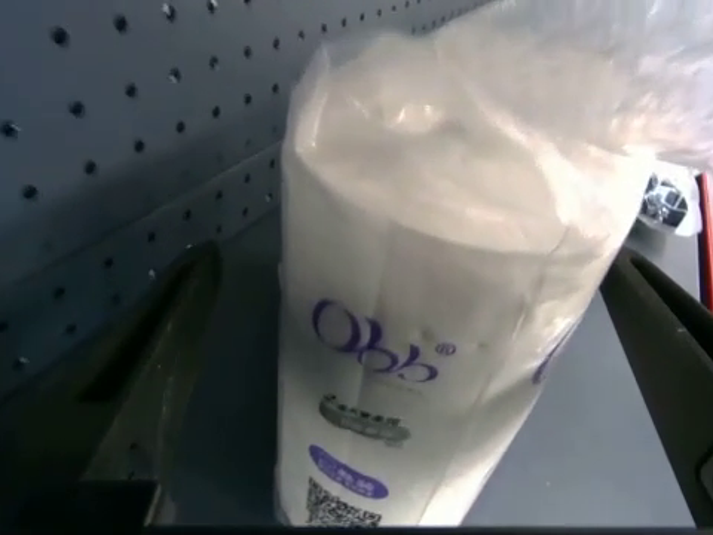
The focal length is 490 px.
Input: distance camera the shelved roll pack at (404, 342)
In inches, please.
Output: It's roughly 3.7 inches from the lens.
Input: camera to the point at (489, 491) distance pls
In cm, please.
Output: 20.8 centimetres or so.
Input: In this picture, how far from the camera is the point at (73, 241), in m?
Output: Somewhere near 0.209 metres.
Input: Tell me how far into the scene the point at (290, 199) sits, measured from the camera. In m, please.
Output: It's 0.091 metres away.
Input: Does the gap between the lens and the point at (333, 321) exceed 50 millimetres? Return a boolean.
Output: True
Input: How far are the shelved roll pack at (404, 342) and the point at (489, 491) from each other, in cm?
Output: Close to 15.1 centimetres.
